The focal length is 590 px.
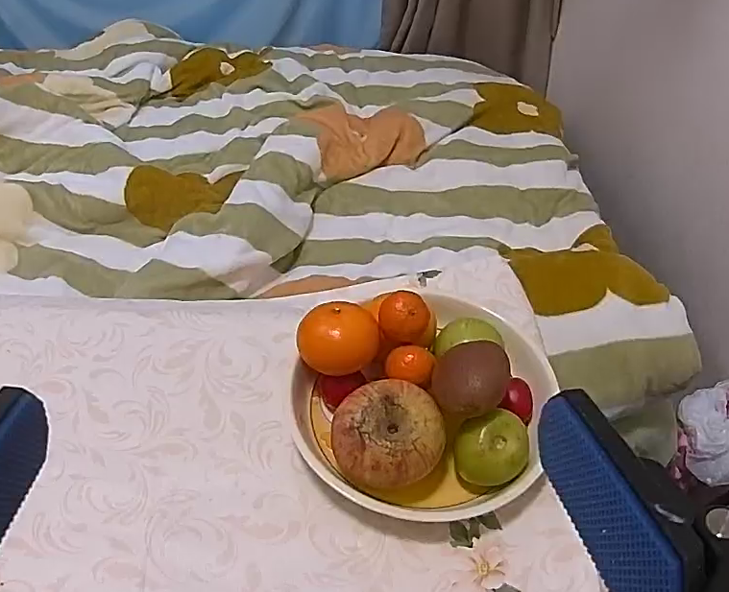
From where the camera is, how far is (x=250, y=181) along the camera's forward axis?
0.84 meters

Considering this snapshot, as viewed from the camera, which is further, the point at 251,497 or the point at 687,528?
the point at 251,497

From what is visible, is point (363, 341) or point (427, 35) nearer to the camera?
point (363, 341)

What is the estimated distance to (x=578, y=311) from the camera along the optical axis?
2.171 feet

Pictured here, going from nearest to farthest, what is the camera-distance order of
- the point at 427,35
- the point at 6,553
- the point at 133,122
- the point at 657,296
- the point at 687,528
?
1. the point at 687,528
2. the point at 6,553
3. the point at 657,296
4. the point at 133,122
5. the point at 427,35

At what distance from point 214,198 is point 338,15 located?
36.89 inches

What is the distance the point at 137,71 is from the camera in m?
1.12

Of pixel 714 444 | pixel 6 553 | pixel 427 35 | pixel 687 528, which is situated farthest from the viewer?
pixel 427 35

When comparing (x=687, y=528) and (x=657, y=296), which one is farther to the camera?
(x=657, y=296)

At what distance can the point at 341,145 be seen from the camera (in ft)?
3.18

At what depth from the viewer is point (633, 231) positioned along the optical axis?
109.9cm

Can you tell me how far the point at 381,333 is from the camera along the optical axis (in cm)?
41.2

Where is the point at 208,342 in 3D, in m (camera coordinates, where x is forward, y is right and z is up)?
(0.467, -0.125, -0.039)

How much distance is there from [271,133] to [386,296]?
59.5 cm

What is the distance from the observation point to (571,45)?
1261mm

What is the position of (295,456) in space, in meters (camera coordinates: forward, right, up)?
(0.404, -0.046, -0.114)

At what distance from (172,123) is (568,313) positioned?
31.65 inches

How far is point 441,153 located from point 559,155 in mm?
222

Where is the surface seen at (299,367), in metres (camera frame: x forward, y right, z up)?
(0.419, -0.046, -0.051)

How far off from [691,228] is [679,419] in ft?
1.09

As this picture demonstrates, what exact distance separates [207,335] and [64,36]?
139.9cm

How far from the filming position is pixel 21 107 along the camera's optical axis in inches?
35.55

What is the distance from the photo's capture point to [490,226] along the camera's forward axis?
0.89 meters
